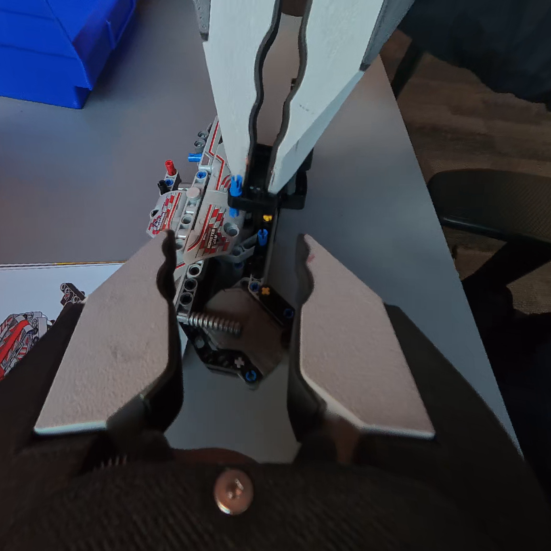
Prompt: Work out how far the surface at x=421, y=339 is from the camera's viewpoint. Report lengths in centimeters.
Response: 8.7 cm

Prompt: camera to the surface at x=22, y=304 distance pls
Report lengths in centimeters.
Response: 18.4 cm

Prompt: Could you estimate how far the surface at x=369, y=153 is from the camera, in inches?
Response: 12.4 in

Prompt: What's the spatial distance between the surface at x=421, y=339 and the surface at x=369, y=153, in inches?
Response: 10.6 in

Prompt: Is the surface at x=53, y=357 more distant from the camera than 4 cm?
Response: yep

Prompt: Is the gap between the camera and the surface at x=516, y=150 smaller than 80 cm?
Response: nope

